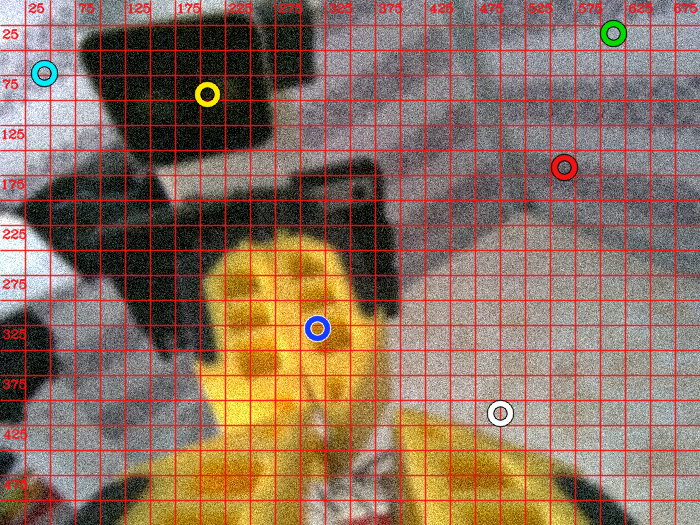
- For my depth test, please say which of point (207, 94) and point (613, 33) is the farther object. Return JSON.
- {"value": "point (613, 33)"}
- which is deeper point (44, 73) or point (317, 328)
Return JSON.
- {"value": "point (44, 73)"}
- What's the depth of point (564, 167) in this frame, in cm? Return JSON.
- {"value_cm": 71.1}
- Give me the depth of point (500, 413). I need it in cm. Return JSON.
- {"value_cm": 51.8}
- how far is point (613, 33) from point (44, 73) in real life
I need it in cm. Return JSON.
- {"value_cm": 73.7}
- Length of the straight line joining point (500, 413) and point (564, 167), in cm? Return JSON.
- {"value_cm": 43.1}
